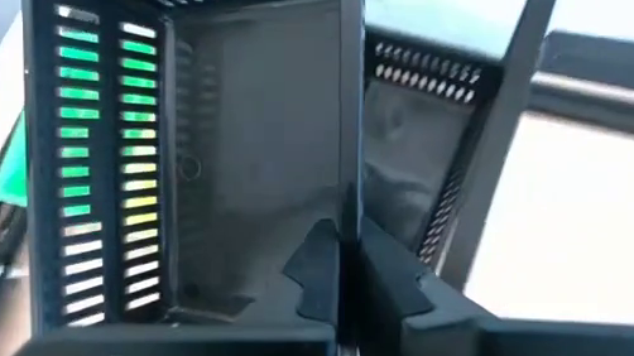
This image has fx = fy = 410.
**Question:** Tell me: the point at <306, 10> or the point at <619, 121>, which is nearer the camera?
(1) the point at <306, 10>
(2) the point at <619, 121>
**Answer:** 1

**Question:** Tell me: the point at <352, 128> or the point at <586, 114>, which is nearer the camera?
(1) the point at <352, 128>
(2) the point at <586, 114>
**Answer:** 1

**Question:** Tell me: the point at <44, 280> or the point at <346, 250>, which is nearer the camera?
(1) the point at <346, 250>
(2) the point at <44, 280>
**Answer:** 1

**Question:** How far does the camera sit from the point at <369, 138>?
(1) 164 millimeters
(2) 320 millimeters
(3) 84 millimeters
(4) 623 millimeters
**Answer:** 2

